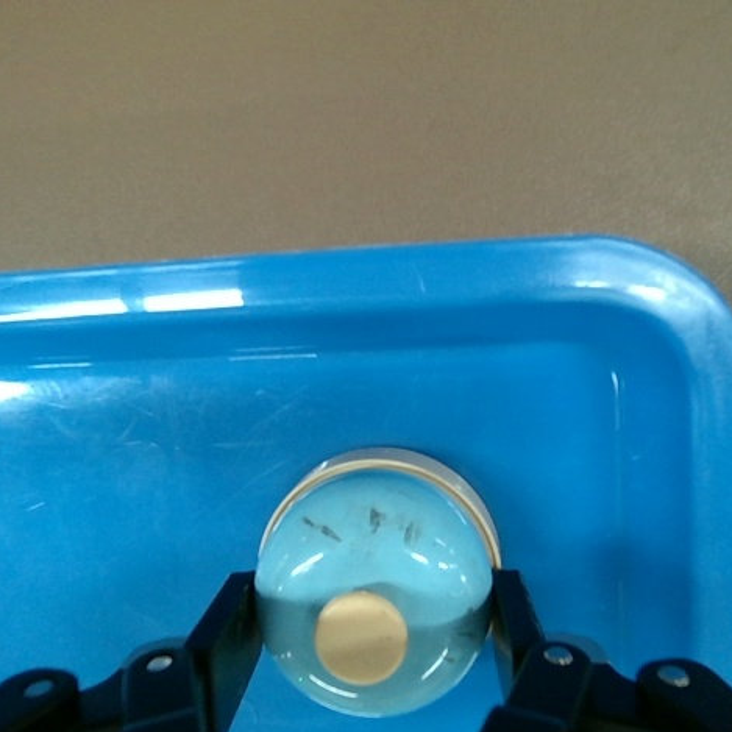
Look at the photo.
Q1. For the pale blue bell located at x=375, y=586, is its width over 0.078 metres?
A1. No

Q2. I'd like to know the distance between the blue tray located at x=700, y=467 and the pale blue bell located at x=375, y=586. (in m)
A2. 0.074 metres

